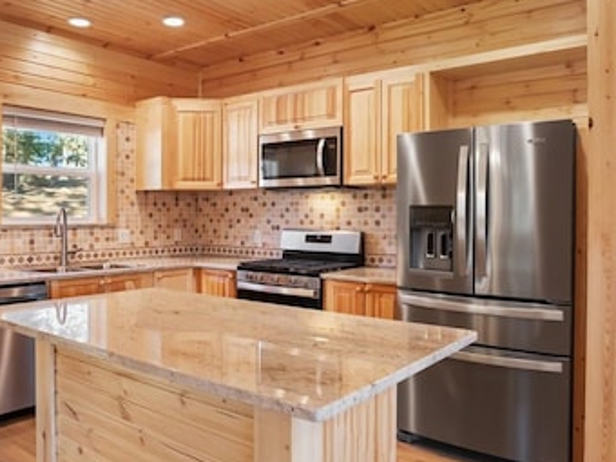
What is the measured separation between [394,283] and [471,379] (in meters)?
0.71

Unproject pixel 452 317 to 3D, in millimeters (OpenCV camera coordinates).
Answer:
(761, 458, 3235)

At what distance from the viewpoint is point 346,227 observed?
15.0 ft

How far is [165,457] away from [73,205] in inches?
121

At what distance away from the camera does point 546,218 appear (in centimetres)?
296

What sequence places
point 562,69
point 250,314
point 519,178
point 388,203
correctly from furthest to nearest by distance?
point 388,203
point 562,69
point 519,178
point 250,314

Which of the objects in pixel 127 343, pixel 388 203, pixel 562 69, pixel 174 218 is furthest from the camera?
pixel 174 218

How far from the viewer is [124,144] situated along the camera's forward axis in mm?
4834

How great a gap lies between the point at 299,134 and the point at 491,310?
1911 mm

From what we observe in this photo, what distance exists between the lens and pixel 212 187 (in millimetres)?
4840

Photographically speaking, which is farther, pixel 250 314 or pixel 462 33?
pixel 462 33

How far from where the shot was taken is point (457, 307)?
3.21 m

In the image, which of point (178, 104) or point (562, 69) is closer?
point (562, 69)

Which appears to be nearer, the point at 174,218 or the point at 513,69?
the point at 513,69

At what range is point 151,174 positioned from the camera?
15.8 ft

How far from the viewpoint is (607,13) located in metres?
2.67

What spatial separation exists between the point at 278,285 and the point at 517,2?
244 cm

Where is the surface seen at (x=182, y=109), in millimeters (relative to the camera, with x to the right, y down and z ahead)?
(-1071, -1029, 4821)

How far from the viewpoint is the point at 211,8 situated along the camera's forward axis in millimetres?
3955

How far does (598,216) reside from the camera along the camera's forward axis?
9.07ft

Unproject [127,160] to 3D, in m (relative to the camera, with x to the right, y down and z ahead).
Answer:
(-1.55, -0.61, 4.88)

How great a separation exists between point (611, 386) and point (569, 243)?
2.16 feet

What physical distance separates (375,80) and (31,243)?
9.07 ft
